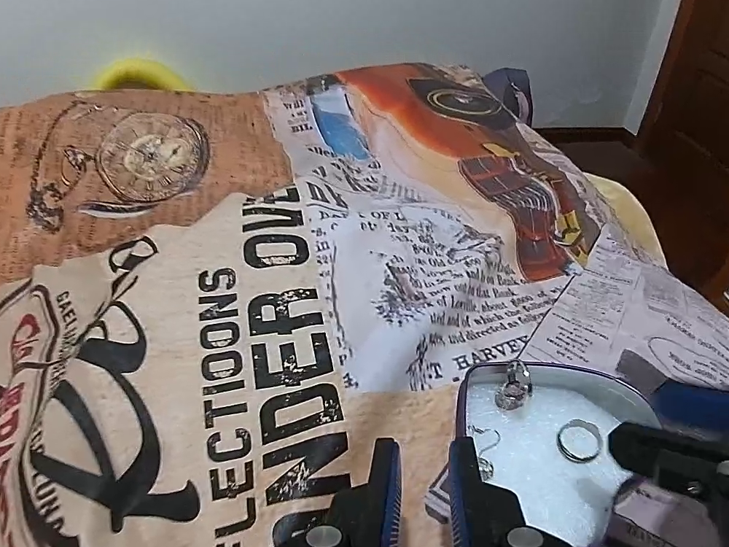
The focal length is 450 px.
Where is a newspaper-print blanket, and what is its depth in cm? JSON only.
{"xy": [205, 295], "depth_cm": 23.4}
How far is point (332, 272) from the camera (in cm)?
26.3
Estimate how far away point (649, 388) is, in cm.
23.9
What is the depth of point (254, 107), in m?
0.55
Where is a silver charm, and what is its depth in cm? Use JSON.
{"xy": [513, 394], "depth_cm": 21.0}
